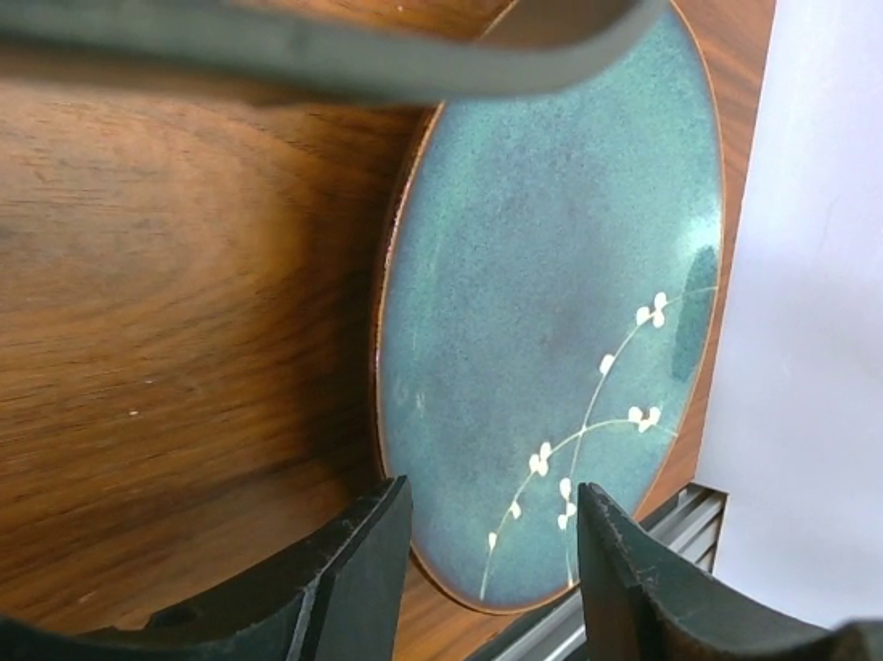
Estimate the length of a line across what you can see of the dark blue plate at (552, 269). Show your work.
Physical size: about 17.5 cm
Edge pixels: (513, 610), (571, 91)
Size in the image = sqrt((571 - 513)^2 + (610 - 91)^2) = 522 px
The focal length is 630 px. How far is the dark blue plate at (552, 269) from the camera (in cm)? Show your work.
Distance from the camera = focal length * physical size / size in the image = 630 * 17.5 / 522 = 21.1 cm
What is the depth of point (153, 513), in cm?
13.6
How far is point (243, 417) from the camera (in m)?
0.148
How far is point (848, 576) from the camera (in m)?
0.465
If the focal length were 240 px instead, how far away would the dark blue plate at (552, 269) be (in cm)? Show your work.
Distance from the camera = focal length * physical size / size in the image = 240 * 17.5 / 522 = 8.0 cm
